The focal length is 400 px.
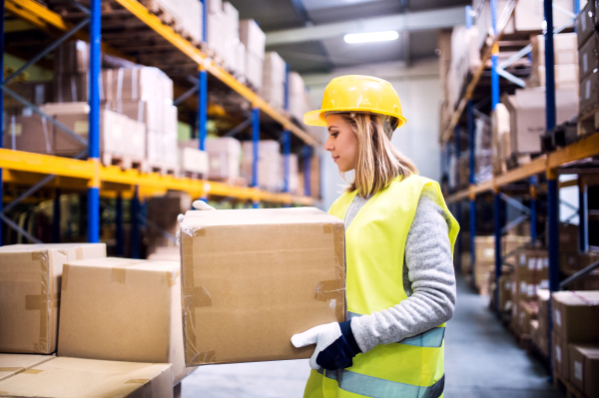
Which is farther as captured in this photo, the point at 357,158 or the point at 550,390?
the point at 550,390

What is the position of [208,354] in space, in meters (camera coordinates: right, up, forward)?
(-0.28, -0.47, 1.21)

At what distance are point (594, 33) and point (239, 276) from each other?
299cm

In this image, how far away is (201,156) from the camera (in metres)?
5.75

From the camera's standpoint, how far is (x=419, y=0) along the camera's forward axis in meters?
10.3

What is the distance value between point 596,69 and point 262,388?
364 centimetres

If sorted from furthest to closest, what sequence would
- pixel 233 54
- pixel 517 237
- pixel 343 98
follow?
pixel 517 237 → pixel 233 54 → pixel 343 98

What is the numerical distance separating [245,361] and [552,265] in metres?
3.53

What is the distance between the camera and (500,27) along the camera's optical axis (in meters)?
5.95

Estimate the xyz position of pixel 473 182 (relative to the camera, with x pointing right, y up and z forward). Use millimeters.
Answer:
(3490, 340, 8031)

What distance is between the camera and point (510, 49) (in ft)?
21.4

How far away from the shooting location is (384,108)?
1.52 m

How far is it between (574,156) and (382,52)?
10.9 m

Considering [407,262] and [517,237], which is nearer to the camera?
[407,262]

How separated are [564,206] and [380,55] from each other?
7599 mm

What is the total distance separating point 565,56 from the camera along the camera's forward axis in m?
4.40

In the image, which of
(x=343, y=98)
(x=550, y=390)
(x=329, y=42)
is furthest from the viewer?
(x=329, y=42)

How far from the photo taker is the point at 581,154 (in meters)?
3.03

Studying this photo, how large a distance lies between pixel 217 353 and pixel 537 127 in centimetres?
441

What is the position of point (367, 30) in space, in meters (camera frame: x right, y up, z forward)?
(1.83, 4.52, 10.74)

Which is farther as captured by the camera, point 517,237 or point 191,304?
point 517,237

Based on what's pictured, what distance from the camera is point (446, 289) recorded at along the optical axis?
4.11ft

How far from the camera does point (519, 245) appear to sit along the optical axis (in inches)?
298
